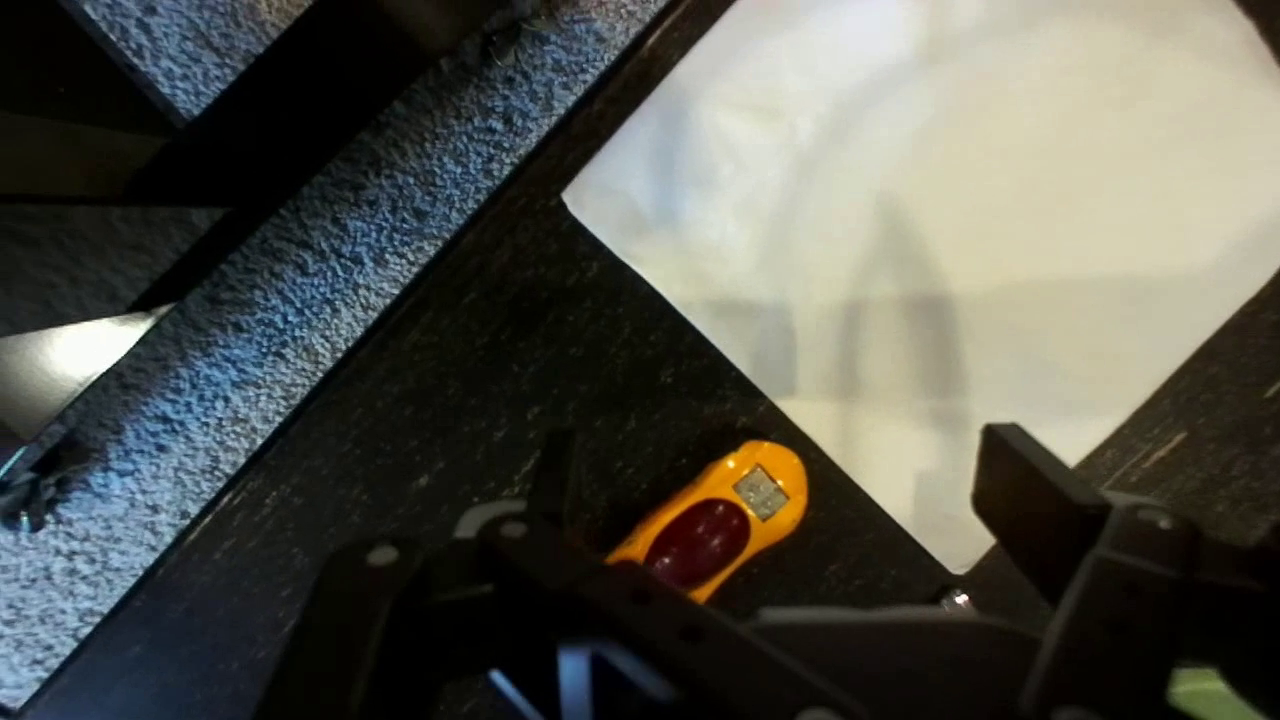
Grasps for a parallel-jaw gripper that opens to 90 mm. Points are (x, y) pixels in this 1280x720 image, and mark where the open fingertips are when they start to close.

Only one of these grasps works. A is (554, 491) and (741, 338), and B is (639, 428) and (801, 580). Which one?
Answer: B

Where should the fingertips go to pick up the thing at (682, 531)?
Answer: [[668, 441], [780, 562]]

